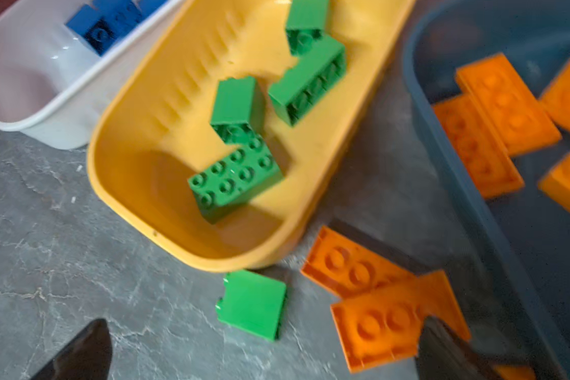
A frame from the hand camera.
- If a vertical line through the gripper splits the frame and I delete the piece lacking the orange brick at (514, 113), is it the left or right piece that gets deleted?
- left
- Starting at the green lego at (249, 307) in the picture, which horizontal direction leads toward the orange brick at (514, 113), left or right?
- right
